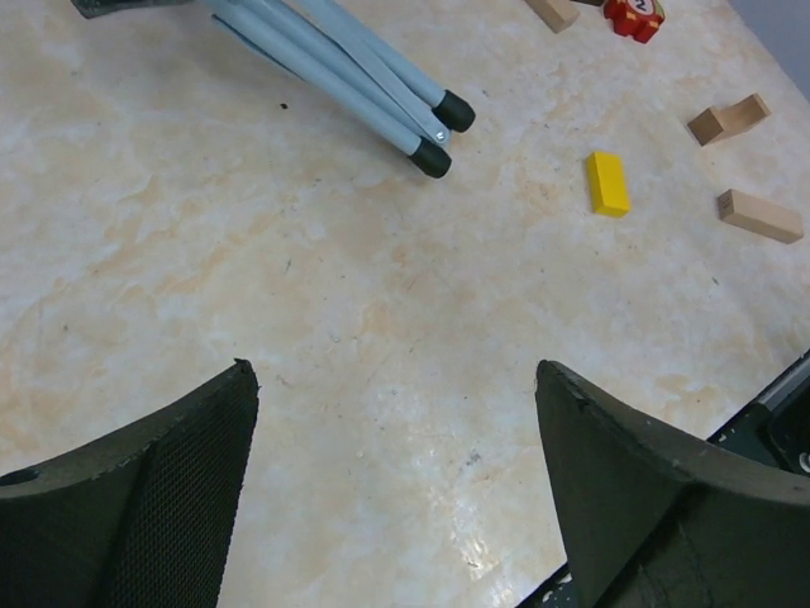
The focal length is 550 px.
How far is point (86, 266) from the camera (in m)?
0.293
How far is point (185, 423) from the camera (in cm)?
9.9
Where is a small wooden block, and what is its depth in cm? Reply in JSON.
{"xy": [758, 215], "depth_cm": 45.7}
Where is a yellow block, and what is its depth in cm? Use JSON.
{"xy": [603, 164], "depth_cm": 42.4}
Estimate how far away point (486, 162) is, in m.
0.405
